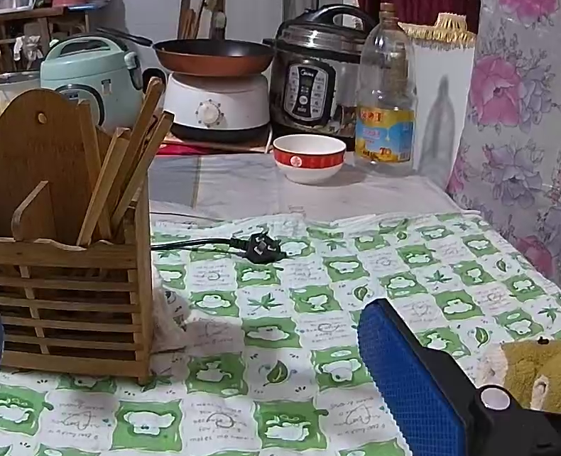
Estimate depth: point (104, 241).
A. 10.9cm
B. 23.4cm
B
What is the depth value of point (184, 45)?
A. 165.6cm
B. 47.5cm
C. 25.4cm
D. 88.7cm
D
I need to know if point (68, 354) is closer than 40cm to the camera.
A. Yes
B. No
A
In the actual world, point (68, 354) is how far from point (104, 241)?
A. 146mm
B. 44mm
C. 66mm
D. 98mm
D
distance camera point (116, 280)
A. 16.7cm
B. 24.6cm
B
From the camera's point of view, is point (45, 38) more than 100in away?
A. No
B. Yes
A
